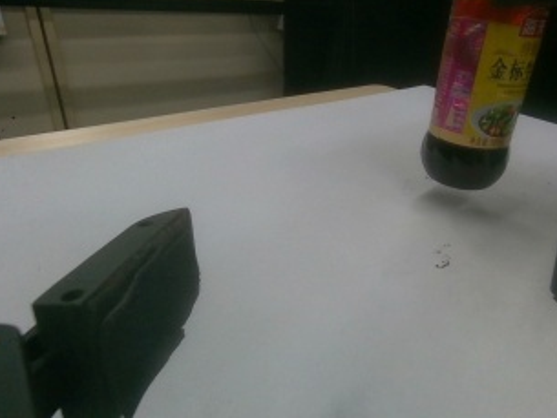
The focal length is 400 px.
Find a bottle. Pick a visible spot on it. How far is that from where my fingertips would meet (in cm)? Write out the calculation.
Where the fingertips would meet: at (370, 225), depth ≈ 11.4 cm
Bottle: at (493, 33), depth ≈ 24.9 cm
Ahead = object depth - fingertip depth = 24.9 - 11.4 = 13.5 cm
Right of the fingertips ≈ 9.0 cm
Down from the fingertips ≈ -11.2 cm
Straight-line distance = sqrt(ahead^2 + right^2 + down^2) = sqrt(13.5^2 + 9.0^2 + (-11.2)^2) = 19.7 cm
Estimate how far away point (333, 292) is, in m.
0.228
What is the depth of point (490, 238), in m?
0.294
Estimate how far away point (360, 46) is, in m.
1.395
